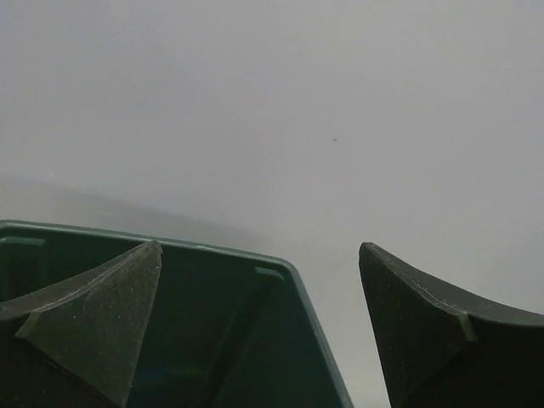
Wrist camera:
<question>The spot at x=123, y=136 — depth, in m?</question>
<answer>0.360 meters</answer>
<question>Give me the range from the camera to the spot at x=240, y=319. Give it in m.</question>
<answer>0.429 meters</answer>
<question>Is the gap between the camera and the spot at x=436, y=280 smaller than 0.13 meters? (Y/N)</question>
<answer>Y</answer>
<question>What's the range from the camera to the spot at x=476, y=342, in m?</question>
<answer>0.063 meters</answer>
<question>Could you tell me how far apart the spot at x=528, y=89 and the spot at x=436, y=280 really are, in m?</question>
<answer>0.401 meters</answer>
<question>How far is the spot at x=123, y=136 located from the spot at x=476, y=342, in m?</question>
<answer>0.374 meters</answer>
